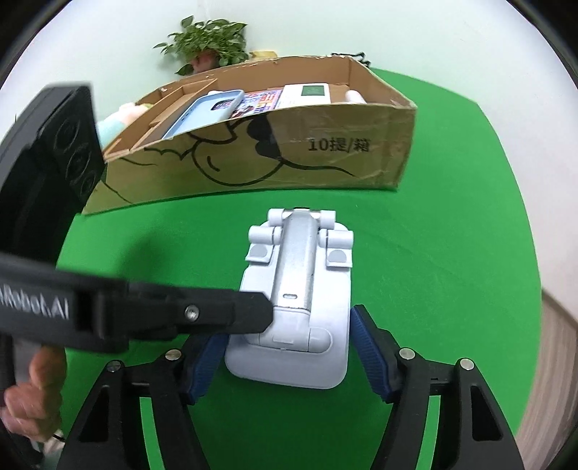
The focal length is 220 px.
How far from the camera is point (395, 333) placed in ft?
0.41

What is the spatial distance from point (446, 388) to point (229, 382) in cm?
12.0

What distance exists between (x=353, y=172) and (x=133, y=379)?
0.21m

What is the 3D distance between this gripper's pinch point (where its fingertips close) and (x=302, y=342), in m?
0.03

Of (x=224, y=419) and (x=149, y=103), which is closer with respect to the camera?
(x=224, y=419)

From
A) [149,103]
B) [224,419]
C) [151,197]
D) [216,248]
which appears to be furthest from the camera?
[149,103]

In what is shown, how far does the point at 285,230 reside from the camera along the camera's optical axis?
14.1cm

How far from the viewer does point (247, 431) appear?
0.329 ft

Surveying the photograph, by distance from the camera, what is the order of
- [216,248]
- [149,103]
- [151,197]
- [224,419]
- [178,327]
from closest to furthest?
1. [178,327]
2. [224,419]
3. [216,248]
4. [151,197]
5. [149,103]

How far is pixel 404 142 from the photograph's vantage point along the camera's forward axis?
0.16m

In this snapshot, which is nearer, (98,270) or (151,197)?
(98,270)

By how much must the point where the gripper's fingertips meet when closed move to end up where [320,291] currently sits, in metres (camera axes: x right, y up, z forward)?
(0.016, 0.014, -0.006)

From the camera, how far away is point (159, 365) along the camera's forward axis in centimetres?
6.7

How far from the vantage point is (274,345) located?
0.351ft

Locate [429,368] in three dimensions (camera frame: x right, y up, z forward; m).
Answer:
(0.053, -0.044, 0.064)

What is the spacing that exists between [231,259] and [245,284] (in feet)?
0.14

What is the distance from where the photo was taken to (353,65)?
11.81 inches

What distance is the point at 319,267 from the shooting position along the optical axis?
13.2 cm

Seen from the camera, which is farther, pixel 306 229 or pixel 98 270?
pixel 98 270

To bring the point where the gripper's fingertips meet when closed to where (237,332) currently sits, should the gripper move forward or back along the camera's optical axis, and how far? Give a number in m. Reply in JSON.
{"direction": "back", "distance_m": 0.036}

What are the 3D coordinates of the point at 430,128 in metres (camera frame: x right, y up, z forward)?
(0.235, 0.207, 0.277)

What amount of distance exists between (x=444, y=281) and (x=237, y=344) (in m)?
0.15

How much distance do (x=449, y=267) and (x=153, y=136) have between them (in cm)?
32.3

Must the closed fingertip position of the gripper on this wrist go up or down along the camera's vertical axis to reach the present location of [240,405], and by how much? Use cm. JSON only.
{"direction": "down", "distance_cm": 5.7}

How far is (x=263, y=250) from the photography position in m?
0.14

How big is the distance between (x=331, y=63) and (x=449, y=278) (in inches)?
18.29

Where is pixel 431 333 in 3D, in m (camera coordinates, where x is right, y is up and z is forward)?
(0.095, -0.054, 0.121)
